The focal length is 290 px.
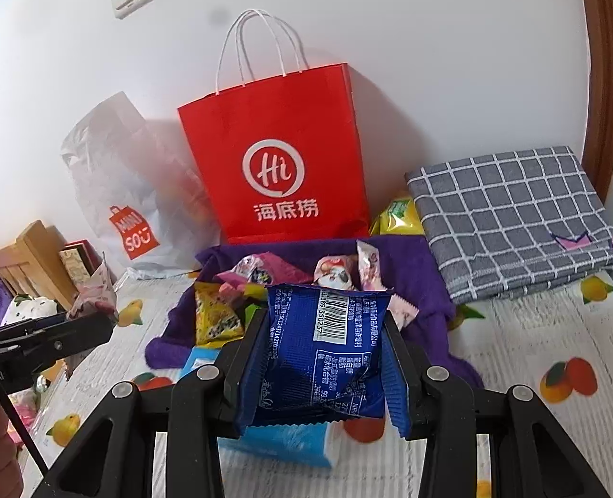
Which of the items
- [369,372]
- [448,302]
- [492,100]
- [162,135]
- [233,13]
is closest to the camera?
[369,372]

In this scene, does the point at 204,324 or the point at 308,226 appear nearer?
the point at 204,324

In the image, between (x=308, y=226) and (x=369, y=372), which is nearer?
(x=369, y=372)

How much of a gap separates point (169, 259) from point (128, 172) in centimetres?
16.6

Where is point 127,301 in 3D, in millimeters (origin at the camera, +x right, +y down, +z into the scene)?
(-332, 97, 465)

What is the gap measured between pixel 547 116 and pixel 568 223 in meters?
0.192

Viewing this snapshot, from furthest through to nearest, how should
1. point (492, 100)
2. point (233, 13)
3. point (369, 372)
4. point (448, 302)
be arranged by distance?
point (492, 100)
point (233, 13)
point (448, 302)
point (369, 372)

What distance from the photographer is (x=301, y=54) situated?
0.365 meters

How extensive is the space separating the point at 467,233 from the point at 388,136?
0.642 feet

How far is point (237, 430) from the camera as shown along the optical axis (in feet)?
0.217

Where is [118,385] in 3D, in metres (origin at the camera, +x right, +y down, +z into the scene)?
(-0.056, 0.040, 0.067)

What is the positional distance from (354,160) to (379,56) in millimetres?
174

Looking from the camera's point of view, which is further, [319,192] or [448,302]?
[319,192]

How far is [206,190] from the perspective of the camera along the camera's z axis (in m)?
0.414

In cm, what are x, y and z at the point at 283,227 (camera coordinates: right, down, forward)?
(-3.5, -3.2, 43.5)

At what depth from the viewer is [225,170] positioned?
38.8 centimetres

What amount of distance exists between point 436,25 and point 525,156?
256 mm

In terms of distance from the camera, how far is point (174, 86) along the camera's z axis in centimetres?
40.9

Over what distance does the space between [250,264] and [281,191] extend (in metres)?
0.110

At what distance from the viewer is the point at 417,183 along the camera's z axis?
1.370ft

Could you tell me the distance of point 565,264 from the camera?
0.896 ft

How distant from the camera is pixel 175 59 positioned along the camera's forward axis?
0.378 meters

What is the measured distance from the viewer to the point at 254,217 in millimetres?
435
